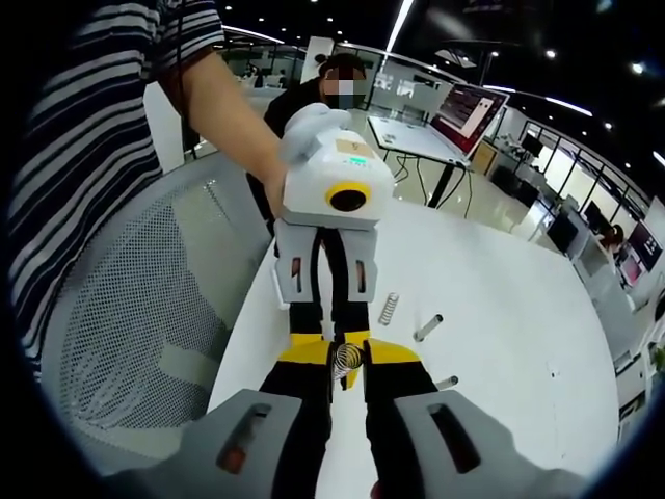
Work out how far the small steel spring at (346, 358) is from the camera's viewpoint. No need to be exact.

Approximately 118 millimetres

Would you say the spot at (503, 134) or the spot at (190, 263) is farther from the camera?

The spot at (503, 134)

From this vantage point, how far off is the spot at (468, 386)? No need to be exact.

Approximately 228 millimetres

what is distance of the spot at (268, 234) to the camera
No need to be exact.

Approximately 374 millimetres

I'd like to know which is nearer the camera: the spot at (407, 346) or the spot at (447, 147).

The spot at (407, 346)

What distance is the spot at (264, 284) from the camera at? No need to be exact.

Approximately 301 millimetres

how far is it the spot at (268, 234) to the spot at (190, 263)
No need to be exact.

Approximately 168 millimetres

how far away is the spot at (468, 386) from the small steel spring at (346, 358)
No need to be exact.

Approximately 248 millimetres

